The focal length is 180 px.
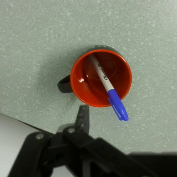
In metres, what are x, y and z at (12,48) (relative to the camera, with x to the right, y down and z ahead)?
(-0.135, -0.072, 0.335)

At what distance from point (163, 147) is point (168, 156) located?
0.352 m

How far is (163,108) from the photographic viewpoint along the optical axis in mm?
365

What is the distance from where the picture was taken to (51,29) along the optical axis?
31.7 cm

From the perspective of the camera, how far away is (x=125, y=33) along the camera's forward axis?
1.025 ft

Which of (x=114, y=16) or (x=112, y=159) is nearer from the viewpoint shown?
(x=112, y=159)

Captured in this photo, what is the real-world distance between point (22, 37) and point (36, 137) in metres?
0.262

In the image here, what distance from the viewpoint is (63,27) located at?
0.315 m

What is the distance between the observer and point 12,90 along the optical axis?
0.368 m

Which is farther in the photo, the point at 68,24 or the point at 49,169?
the point at 68,24

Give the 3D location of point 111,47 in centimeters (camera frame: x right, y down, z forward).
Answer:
(3.9, -6.9, 30.4)

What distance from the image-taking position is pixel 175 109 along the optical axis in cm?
36.4

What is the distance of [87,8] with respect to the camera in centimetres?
30.1

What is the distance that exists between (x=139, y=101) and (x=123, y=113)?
12.9cm

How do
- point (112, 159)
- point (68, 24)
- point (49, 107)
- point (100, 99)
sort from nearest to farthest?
1. point (112, 159)
2. point (100, 99)
3. point (68, 24)
4. point (49, 107)

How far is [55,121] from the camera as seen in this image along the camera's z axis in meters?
0.392

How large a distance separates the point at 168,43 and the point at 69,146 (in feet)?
0.919
